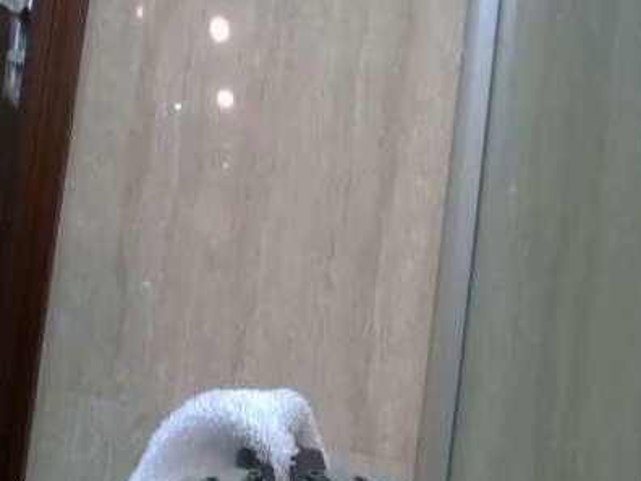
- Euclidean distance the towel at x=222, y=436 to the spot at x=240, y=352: 498 millimetres
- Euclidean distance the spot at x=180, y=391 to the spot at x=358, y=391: 240 millimetres
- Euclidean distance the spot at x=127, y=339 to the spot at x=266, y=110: 301 millimetres
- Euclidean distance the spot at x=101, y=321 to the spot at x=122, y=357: 45 millimetres
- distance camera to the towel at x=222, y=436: 202 millimetres
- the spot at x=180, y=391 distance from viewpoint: 672 millimetres
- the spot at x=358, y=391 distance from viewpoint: 715 millimetres
